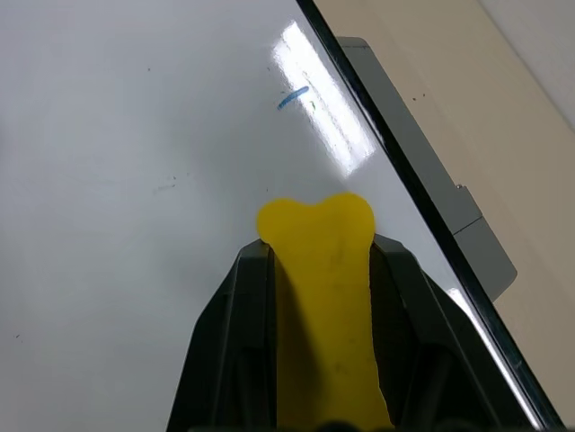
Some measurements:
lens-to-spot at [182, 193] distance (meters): 0.128
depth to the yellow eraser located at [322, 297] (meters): 0.086
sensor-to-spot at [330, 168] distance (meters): 0.119
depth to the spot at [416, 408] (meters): 0.065
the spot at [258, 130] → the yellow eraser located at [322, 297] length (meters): 0.066
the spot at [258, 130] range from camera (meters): 0.125
